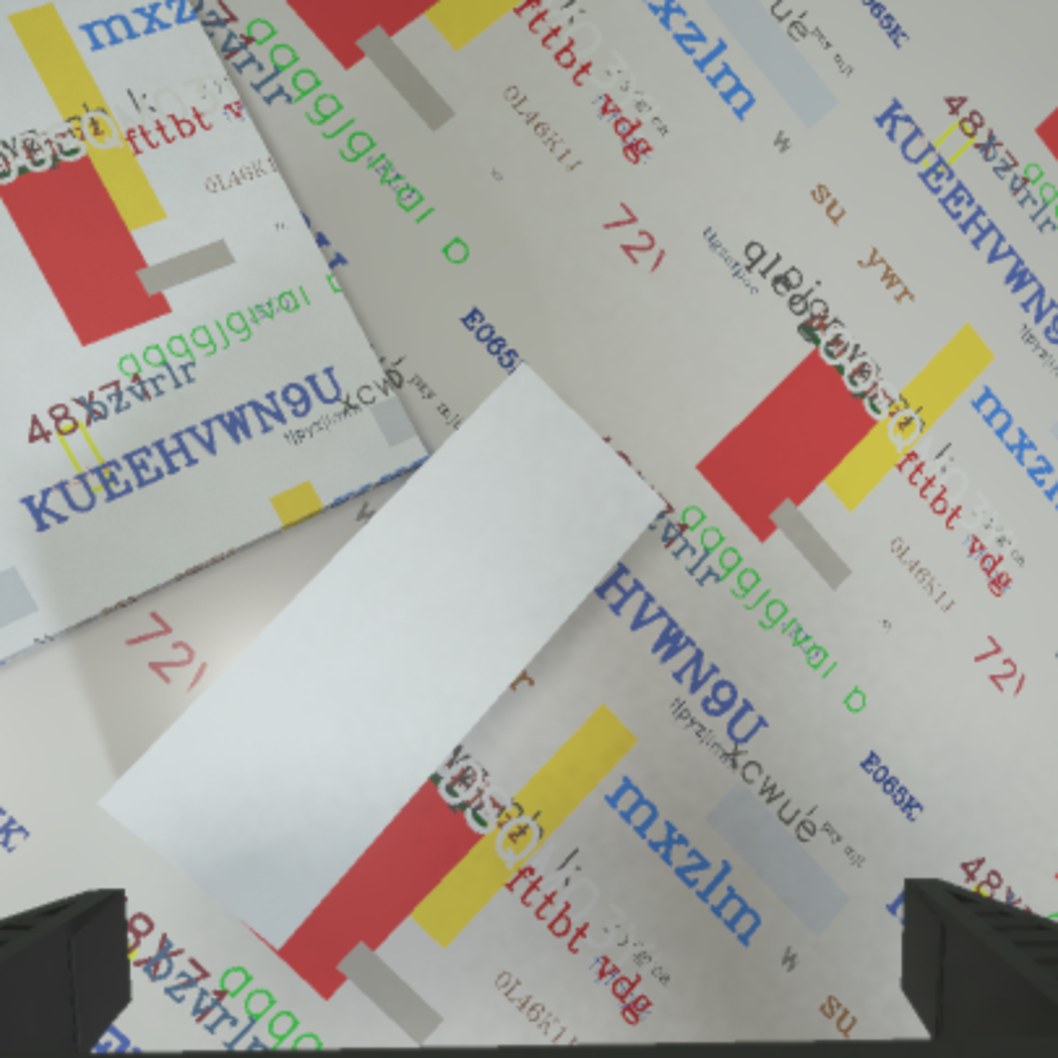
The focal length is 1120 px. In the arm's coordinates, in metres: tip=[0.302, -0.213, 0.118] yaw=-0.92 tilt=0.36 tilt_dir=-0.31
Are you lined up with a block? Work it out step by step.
Block: pixel (386, 660)
Spot straight below the gripper: (406, 847)
Gap right in the image ≈ -0.010 m
Gap up in the image ≈ 0.043 m
Image right, in the arm's axes = (cos(yaw), sin(yaw)) = (cos(-0.92), sin(-0.92)) = (0.606, -0.796)
Image up, in the arm's axes = (-sin(yaw), cos(yaw)) = (0.796, 0.606)
Move = gap right · image right + gap up · image up = -0.010 · (0.606, -0.796) + 0.043 · (0.796, 0.606) = (0.028, 0.034) m
Target = tip + move = (0.302, -0.213) + (0.028, 0.034) = (0.330, -0.179) m
Distance to move = √(0.028² + 0.034²) = 0.044 m
Lined up (within 0.02 m)? 0.044 ≥ 0.02, so no
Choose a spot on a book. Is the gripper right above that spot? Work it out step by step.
Book: pixel (32, 340)
Spot straight below the gripper: (406, 847)
Gap right in the image ≈ -0.081 m
Gap up in the image ≈ 0.112 m
Image right, in the arm's axes = (cos(yaw), sin(yaw)) = (cos(-0.92), sin(-0.92)) = (0.606, -0.796)
Image up, in the arm's axes = (-sin(yaw), cos(yaw)) = (0.796, 0.606)
Move = gap right · image right + gap up · image up = -0.081 · (0.606, -0.796) + 0.112 · (0.796, 0.606) = (0.040, 0.132) m
Target = tip + move = (0.302, -0.213) + (0.040, 0.132) = (0.342, -0.081) m
Distance to move = √(0.040² + 0.132²) = 0.138 m
Lined up (within 0.02 m)? 0.138 ≥ 0.02, so no
